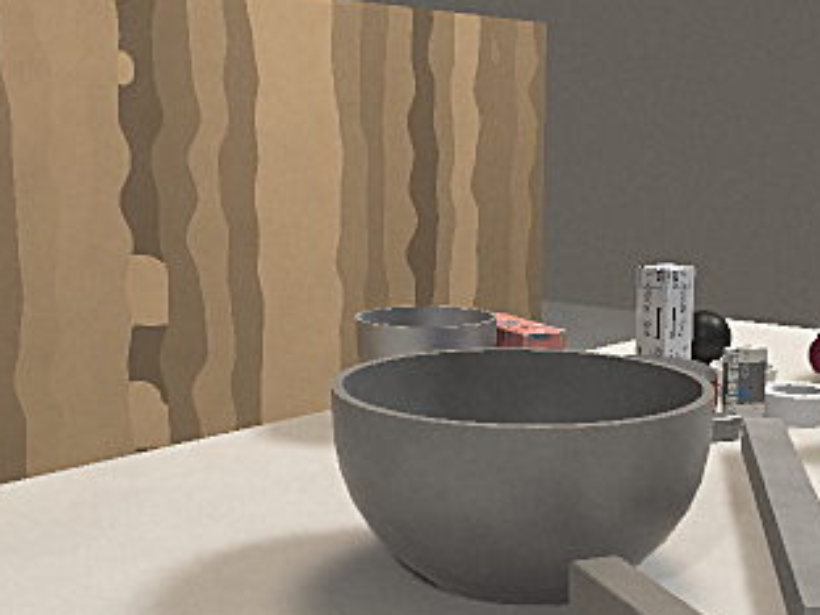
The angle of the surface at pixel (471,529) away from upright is 20°.
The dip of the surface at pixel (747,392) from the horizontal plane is 90°.
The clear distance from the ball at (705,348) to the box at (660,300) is 1.5 cm.
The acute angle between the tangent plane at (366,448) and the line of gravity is 4°.
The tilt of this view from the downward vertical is 82°.
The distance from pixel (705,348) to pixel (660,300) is 6.8 cm.
